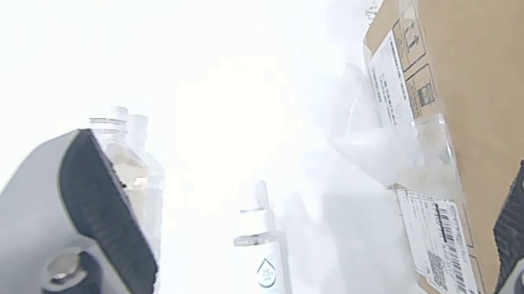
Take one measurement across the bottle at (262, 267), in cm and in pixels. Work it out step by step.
True span ≈ 4.1 cm
Edge pixels: (235, 271), (285, 264)
Span in pixels = √((285 - 235)² + (271 - 264)²) = 50 px
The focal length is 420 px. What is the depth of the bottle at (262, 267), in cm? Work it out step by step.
Depth = focal length · true span / span in pixels = 420 · 4.1 / 50 = 34.4 cm
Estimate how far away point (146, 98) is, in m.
0.377
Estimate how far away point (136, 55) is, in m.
0.378
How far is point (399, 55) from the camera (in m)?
0.290
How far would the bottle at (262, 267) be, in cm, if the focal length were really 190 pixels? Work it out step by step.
Depth = focal length · true span / span in pixels = 190 · 4.1 / 50 = 15.6 cm
